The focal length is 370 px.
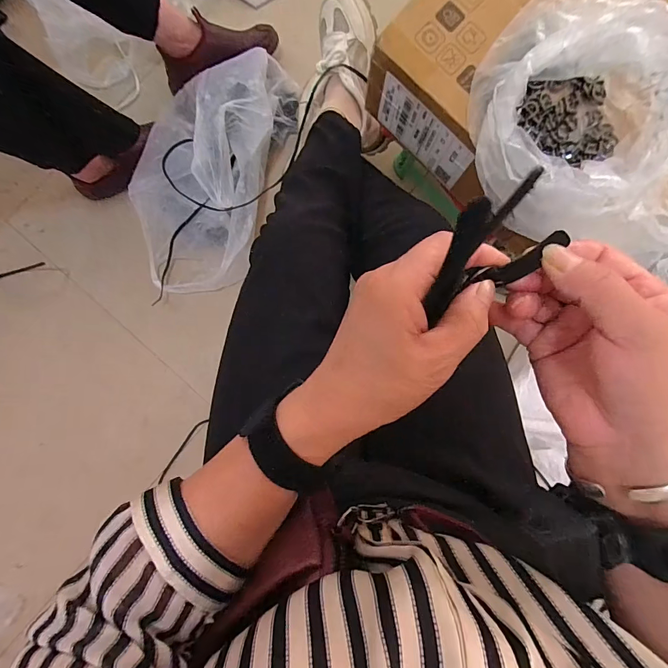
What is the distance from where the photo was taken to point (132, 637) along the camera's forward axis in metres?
0.19

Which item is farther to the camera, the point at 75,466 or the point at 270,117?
the point at 75,466

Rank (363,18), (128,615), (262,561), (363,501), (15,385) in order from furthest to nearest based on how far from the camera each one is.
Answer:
(15,385) > (363,18) > (363,501) > (262,561) > (128,615)

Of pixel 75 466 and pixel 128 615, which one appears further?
pixel 75 466

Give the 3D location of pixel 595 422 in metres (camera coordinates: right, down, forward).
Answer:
(0.135, 0.046, 0.191)

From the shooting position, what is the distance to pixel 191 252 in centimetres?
72.0

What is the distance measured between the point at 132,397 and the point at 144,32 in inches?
26.83

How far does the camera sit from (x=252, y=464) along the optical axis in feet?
0.65

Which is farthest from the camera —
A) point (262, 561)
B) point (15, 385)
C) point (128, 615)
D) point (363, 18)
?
point (15, 385)

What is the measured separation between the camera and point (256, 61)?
655mm

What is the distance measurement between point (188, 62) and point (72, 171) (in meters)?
0.29

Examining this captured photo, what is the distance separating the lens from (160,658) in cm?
19.1

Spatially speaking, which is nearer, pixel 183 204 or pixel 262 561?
pixel 262 561

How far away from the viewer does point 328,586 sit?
17.6 centimetres

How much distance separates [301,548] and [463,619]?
103mm

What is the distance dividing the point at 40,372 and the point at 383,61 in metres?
0.81

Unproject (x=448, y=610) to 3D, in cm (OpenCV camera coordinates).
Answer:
(4.6, 11.2, 14.9)

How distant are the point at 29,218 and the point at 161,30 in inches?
17.66

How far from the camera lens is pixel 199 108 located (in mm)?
612

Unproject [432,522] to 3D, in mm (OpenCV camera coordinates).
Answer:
(68, 130, 254)

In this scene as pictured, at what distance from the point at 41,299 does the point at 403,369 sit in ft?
2.75

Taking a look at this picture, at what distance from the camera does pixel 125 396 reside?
28.76 inches

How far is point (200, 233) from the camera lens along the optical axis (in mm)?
698
